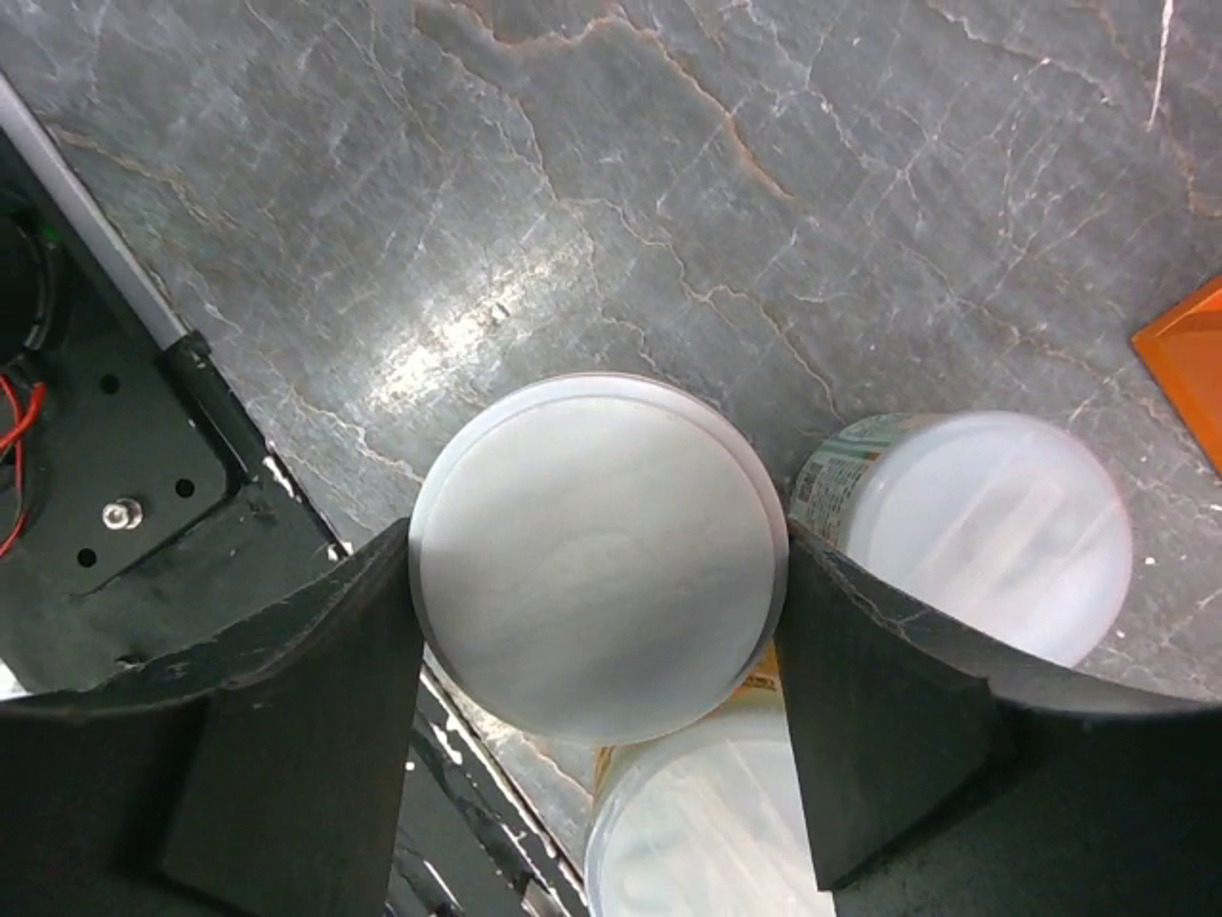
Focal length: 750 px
Give your best guess for how wide the pale plastic lid at column 600, row 545 is. Approx. 65 millimeters
